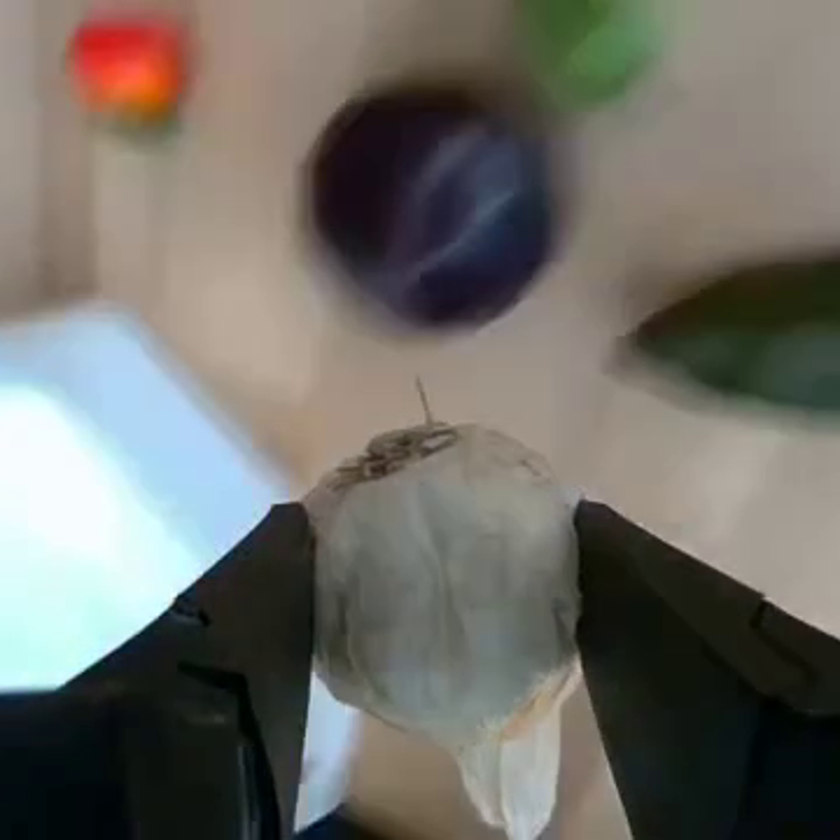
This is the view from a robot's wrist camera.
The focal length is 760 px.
gripper-frame up/down to the garlic seen at (444,645): down: 0.4 cm
